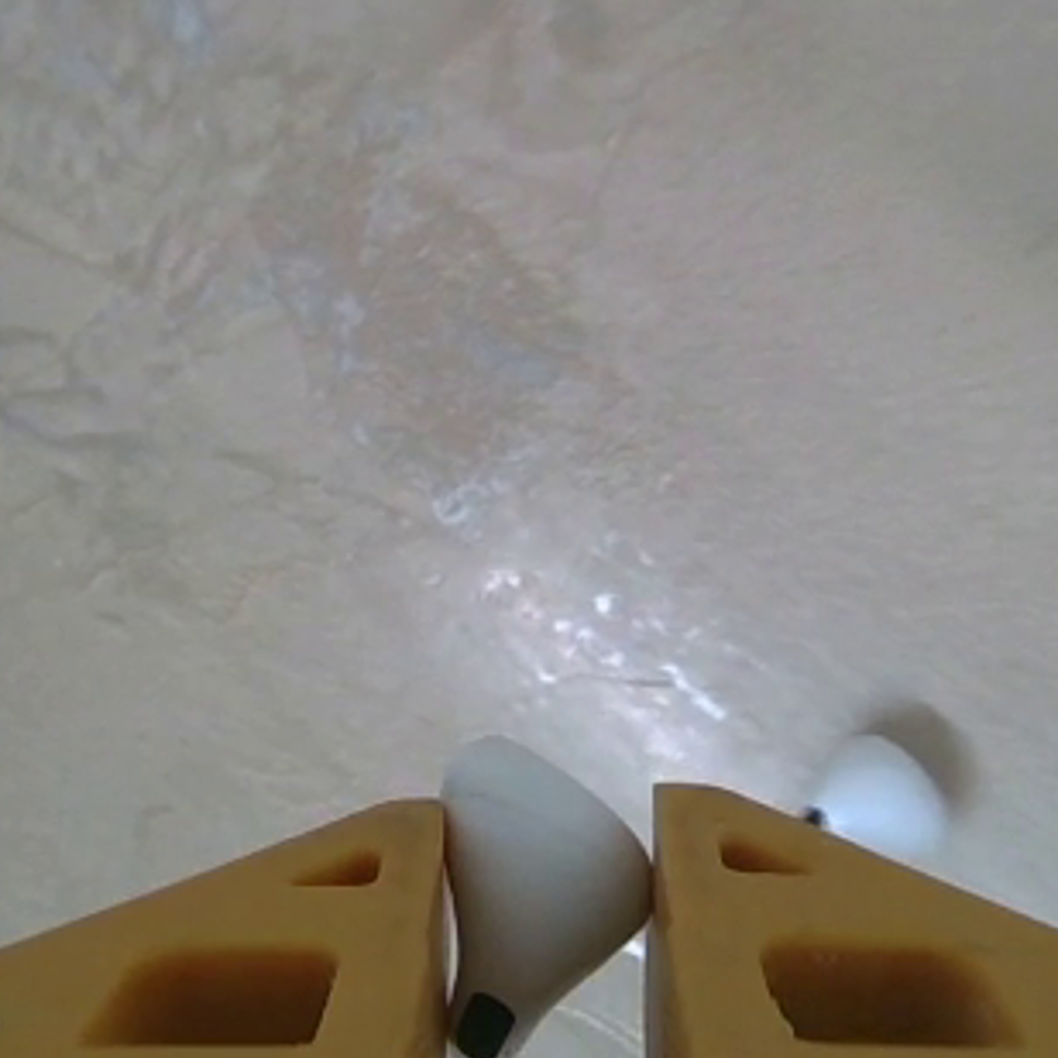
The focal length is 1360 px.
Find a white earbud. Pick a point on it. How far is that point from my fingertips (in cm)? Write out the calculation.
Where the fingertips would meet: at (554, 857), depth ≈ 9.4 cm
White earbud: at (877, 798), depth ≈ 17.2 cm
Ahead = object depth − fingertip depth = 17.2 − 9.4 = 7.8 cm
Right of the fingertips ≈ 4.2 cm
Down from the fingertips ≈ 2.1 cm
Straight-line distance = √(ahead² + right² + down²) = √(7.8² + 4.2² + 2.1²) = 9.1 cm
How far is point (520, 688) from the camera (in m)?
0.211
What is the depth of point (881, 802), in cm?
17.2
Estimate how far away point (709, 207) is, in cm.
19.6
